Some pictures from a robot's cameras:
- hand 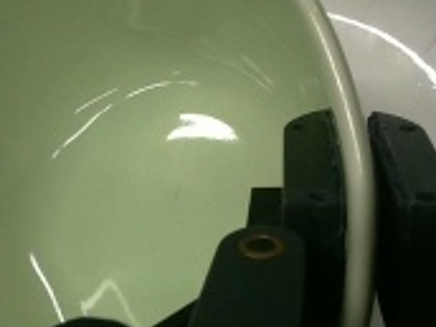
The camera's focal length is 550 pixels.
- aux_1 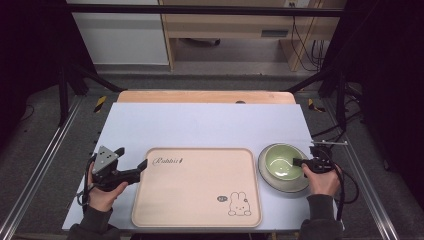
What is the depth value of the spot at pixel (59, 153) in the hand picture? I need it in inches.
Roughly 6.7 in.
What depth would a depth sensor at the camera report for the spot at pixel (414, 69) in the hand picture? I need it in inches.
Roughly 5.2 in.
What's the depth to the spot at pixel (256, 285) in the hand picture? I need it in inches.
Roughly 2.5 in.
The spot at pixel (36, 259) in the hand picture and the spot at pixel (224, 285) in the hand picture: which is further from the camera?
The spot at pixel (36, 259) in the hand picture.
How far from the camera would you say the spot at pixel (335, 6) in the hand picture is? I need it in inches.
Roughly 5.6 in.
